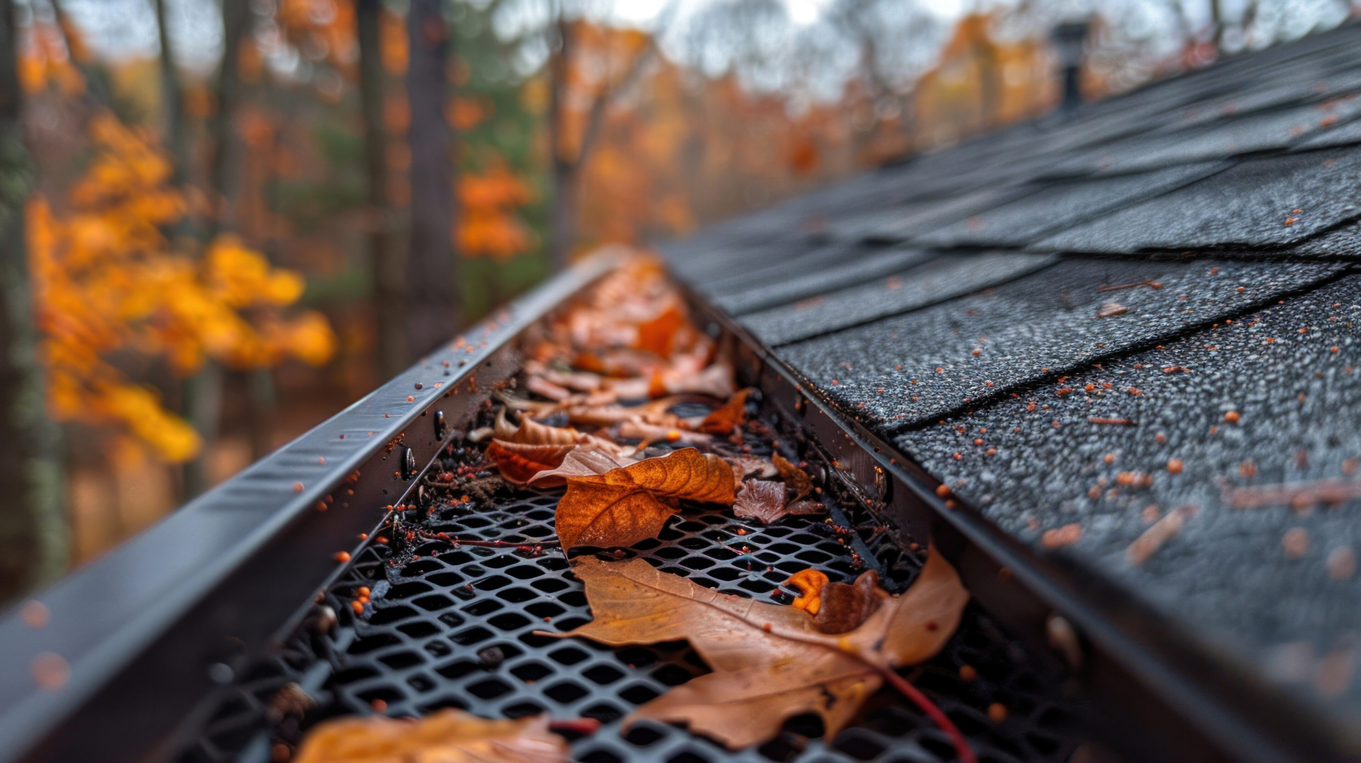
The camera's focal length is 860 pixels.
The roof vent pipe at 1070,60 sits 2.917 m from the camera.
